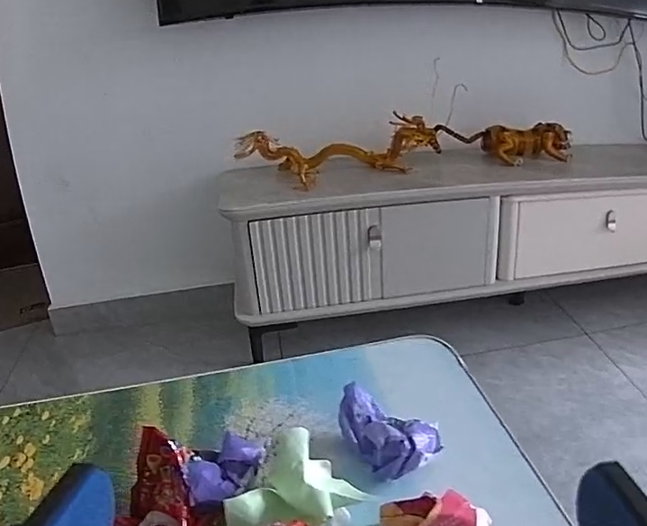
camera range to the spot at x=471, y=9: 4.3 feet
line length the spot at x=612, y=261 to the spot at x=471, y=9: 2.6 feet
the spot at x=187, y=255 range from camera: 5.0 feet
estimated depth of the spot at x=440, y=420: 1.4 feet
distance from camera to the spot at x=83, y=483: 0.3 feet
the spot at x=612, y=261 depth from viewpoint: 4.5 feet
